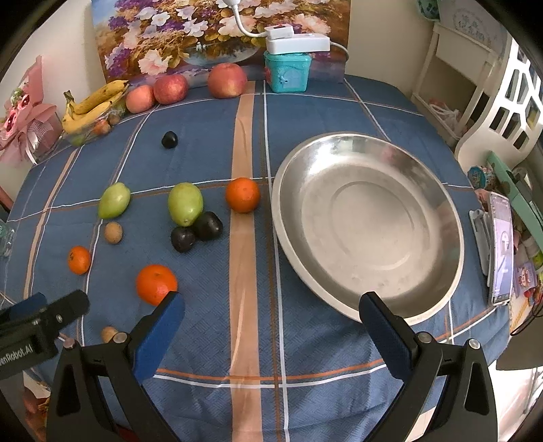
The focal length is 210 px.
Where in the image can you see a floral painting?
(203, 34)

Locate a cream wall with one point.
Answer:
(379,37)

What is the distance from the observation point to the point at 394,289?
0.182m

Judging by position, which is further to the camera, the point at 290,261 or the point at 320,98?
the point at 320,98

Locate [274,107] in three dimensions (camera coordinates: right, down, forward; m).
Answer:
(0.006, -0.212, 0.308)

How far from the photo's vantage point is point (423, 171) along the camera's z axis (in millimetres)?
218

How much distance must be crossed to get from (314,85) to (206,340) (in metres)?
0.490

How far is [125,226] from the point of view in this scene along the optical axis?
217 mm

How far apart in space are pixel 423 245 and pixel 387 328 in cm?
18.9

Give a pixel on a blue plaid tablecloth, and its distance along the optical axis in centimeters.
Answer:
(210, 340), 16.4 centimeters

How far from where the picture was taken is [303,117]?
0.296 metres

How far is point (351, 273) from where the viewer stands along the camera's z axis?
0.627 ft

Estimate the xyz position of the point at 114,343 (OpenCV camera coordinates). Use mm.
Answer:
(-60, 42, 55)

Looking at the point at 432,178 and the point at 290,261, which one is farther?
the point at 432,178

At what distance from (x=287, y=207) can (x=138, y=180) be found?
8.50 inches

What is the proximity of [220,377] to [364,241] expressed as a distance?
0.637 feet

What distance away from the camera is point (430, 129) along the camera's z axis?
1.052 ft

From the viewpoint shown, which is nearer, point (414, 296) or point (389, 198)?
point (414, 296)

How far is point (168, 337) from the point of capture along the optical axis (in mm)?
79

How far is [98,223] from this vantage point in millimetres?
219
